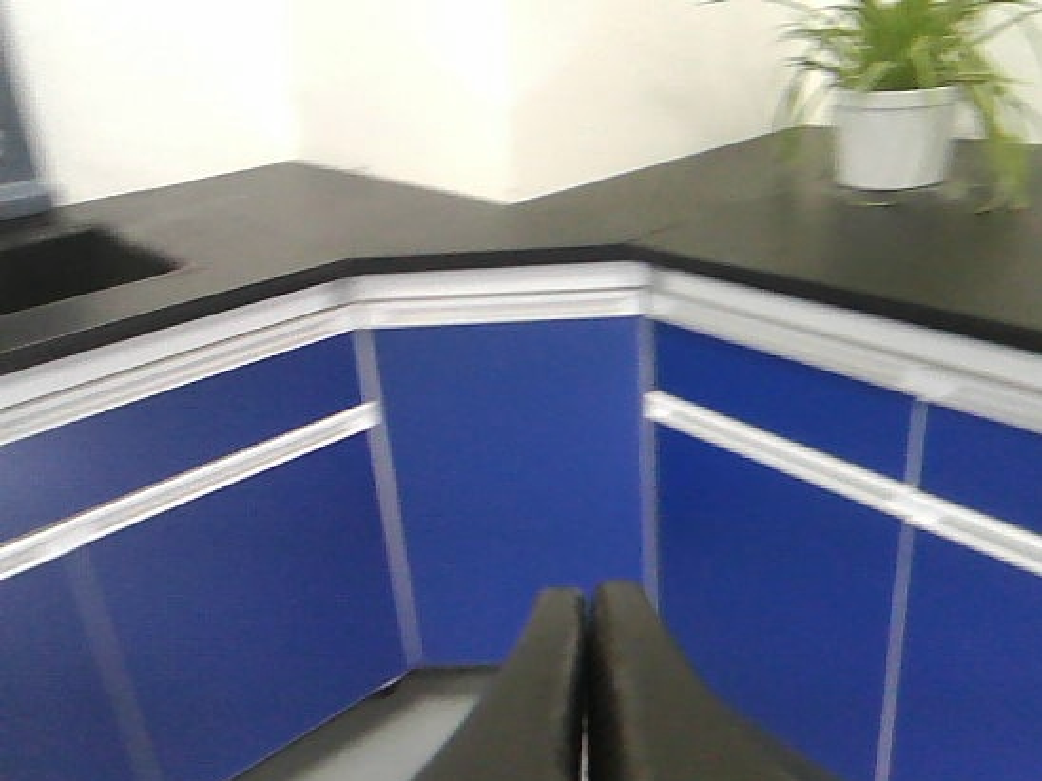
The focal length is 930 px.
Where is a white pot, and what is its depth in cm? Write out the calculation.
Position in the image: (894, 133)
Endpoints: (835, 137), (951, 137)
Size in the image = 951 - 835 = 116 px
Physical size ≈ 15.1 cm
Depth = focal length × physical size / size in the image = 930 × 15.1 / 116 = 121.1 cm
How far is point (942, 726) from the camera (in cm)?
107.0
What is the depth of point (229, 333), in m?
1.134
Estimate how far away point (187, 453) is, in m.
1.145
